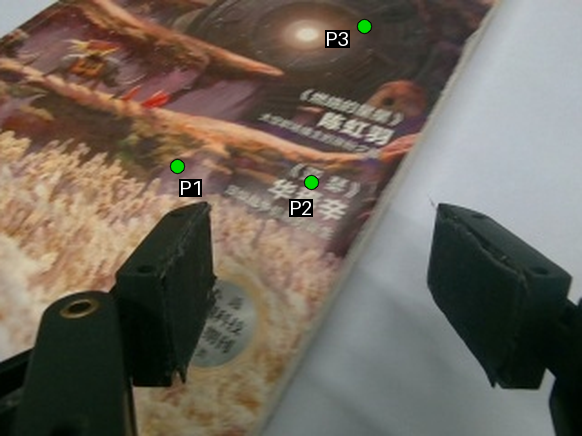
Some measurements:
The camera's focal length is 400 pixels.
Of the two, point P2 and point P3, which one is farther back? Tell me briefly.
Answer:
For point P2 versus point P3, the deeper object is point P3.
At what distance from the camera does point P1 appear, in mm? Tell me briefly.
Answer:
Measured from the camera, point P1 is 136 millimetres away.
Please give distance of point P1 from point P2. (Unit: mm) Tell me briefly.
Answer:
Point P1 and point P2 are 47 millimetres apart.
